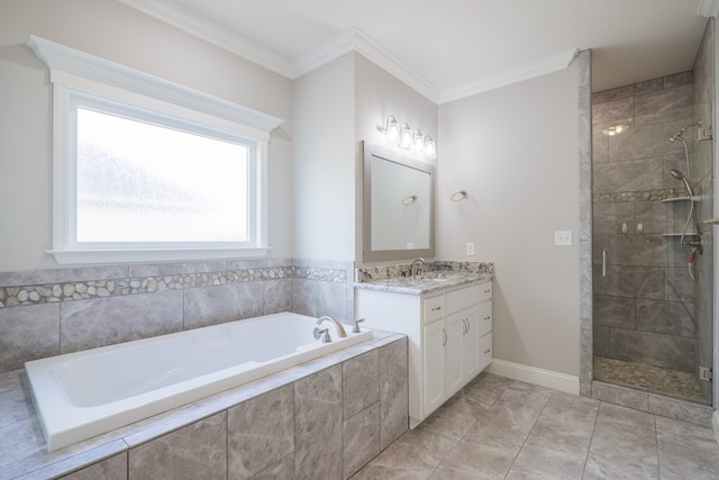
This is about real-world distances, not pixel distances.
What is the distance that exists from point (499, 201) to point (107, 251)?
112 inches

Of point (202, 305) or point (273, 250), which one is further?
point (273, 250)

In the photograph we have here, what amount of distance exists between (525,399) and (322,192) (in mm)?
2121

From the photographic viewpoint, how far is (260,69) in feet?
8.60

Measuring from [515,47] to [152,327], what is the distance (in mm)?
3106

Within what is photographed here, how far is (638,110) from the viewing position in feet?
10.2

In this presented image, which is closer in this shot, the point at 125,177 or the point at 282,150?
the point at 125,177

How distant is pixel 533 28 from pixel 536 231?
4.77 ft

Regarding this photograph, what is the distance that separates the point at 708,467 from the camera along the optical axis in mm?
1758

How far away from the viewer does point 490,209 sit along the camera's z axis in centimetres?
305

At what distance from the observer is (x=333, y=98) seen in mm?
2561

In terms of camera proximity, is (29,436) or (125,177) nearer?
(29,436)

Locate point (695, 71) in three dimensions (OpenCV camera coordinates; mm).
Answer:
(2637, -1321, 2721)

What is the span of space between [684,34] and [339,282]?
2.94 meters

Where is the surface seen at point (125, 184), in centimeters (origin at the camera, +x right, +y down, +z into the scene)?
(-137, -32, 203)

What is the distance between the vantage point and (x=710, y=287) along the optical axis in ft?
7.09

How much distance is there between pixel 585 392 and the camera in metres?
2.55

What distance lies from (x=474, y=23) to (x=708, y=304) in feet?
7.75

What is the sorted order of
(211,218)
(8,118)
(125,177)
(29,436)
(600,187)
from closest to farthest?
(29,436), (8,118), (125,177), (211,218), (600,187)

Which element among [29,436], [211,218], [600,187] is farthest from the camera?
[600,187]

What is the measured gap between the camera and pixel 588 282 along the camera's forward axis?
8.44 ft

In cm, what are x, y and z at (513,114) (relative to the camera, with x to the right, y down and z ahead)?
(130, -106, 293)

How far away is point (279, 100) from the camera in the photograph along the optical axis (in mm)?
2762
